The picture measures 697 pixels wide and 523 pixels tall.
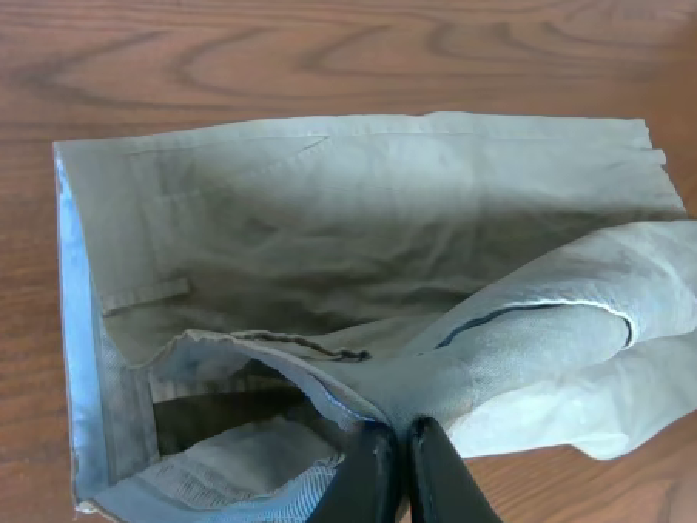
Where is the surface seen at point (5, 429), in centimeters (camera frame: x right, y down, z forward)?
(-17.9, 8.8, 28.0)

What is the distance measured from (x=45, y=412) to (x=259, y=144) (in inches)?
8.56

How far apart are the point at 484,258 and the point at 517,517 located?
19.0 cm

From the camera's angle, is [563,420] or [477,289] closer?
[563,420]

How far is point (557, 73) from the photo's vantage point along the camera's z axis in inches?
20.63

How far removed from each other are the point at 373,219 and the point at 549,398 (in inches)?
7.12

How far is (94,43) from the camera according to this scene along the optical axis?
1.271 ft

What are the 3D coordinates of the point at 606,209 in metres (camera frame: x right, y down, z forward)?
(0.246, -0.050, 0.453)

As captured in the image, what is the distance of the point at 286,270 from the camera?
1.136ft

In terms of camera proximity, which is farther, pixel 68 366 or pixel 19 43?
pixel 19 43

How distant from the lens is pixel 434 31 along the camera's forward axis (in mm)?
494

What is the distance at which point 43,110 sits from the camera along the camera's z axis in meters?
0.357

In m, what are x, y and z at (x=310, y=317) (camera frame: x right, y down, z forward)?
(-0.024, 0.037, 0.337)

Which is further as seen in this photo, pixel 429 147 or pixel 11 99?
pixel 429 147

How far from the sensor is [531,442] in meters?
0.337

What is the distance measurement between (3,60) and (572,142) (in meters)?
0.468

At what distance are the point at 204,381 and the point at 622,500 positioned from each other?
30.9 centimetres

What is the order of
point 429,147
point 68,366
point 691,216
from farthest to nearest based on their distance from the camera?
point 691,216 > point 429,147 > point 68,366

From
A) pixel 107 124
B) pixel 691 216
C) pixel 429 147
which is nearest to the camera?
pixel 107 124

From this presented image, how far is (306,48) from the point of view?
0.440 m

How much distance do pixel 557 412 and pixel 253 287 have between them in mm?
225

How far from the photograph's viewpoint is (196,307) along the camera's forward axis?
0.324m

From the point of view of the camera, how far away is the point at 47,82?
0.365 meters
